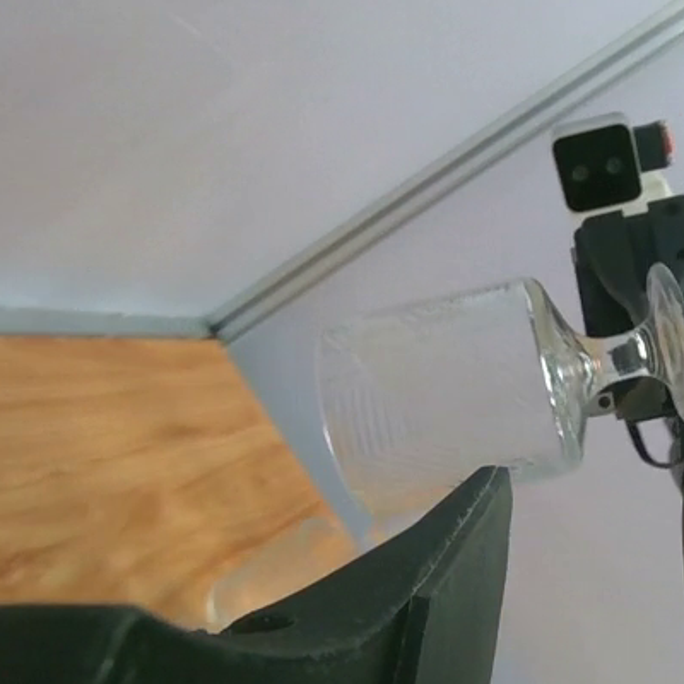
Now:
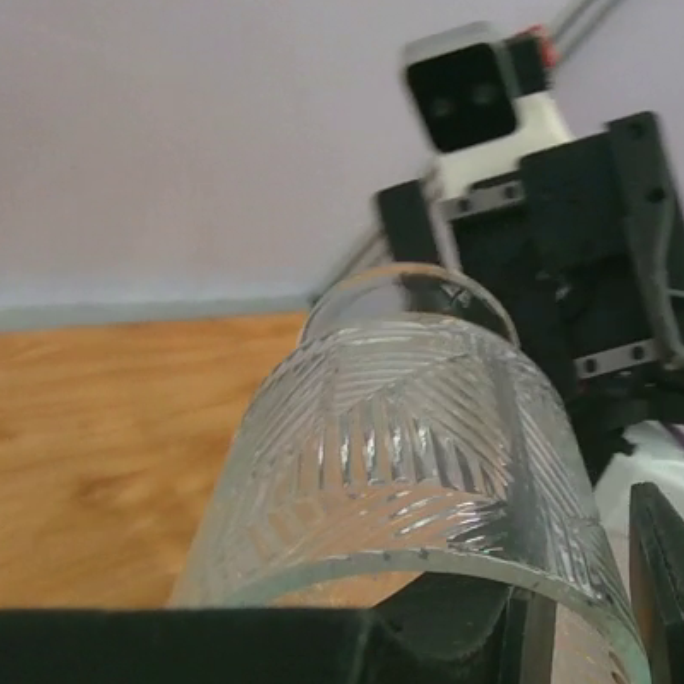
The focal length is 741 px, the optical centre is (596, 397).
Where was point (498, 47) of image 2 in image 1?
moved
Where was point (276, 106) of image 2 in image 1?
[290, 112]
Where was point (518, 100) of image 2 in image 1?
moved
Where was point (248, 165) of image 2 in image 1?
[229, 168]
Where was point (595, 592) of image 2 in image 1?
moved
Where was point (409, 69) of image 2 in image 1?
moved
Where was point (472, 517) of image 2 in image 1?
moved
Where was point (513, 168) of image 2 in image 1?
moved
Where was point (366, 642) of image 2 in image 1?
on the gripper
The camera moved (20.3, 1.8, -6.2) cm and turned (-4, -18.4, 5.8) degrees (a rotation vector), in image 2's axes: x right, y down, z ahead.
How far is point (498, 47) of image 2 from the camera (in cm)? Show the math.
Match in image 1: it moved, so can't triangulate
Estimated depth ≈ 29.2 cm
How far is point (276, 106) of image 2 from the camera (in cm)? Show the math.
Match in image 1: (290, 112)
Lens distortion: small
Corrected for the turn = (290, 112) rotated by (4, 18.4, -5.8) degrees = (511, 96)
Disparity in x = 511 - 276 = 235 px
Pixels from centre = 511 - 596 = -85 px
Depth = (focal length * move right - pixels from centre * move ahead) / disparity = (741 * 20.3 - (-85) * (-6.2)) / 235 = (15042.3 - 527) / 235 = 14515.3 / 235 = 61.8 cm
